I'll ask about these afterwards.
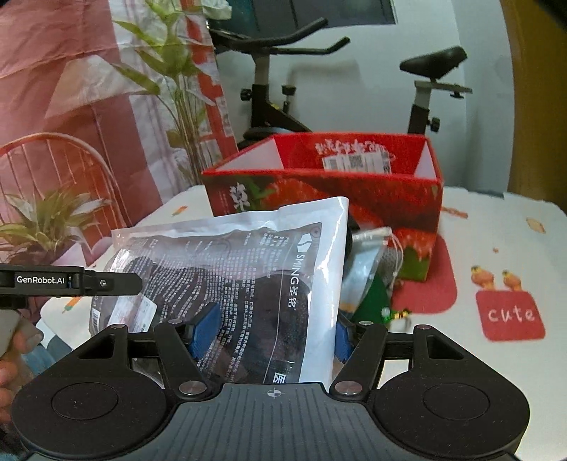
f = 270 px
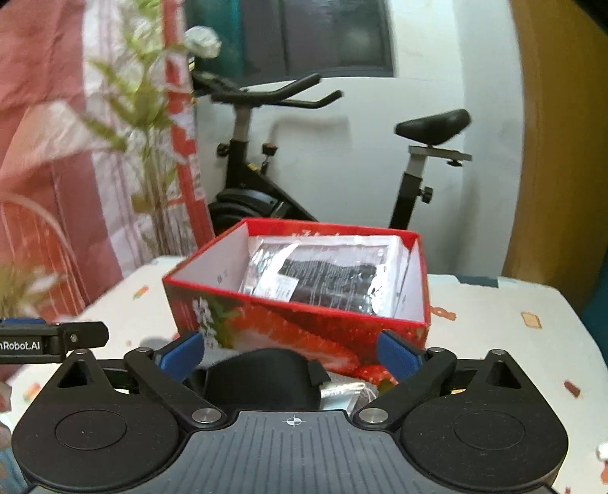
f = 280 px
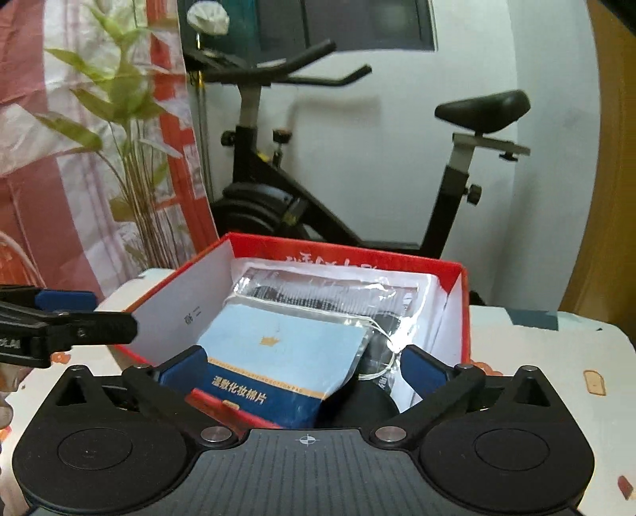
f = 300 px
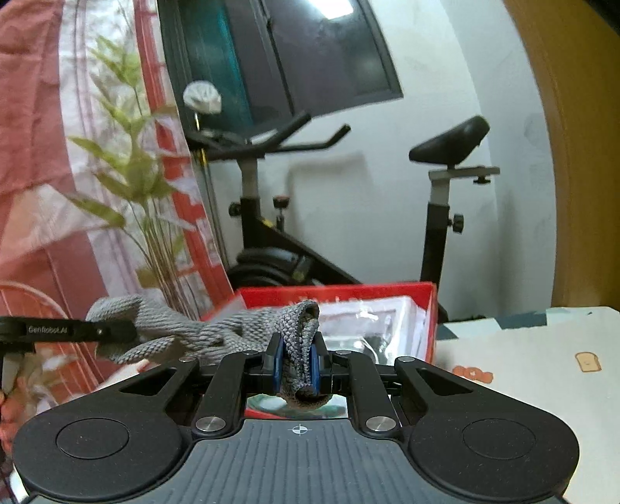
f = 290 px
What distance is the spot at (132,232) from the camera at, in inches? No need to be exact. 24 inches.
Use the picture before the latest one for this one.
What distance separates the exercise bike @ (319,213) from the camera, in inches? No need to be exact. 32 inches.
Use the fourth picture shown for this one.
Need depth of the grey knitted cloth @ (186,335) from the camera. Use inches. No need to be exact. 9 inches.
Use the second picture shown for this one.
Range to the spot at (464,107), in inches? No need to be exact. 32 inches.
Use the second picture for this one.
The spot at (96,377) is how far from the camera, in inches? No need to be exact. 3 inches.
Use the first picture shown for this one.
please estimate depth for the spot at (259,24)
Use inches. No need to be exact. 41 inches.
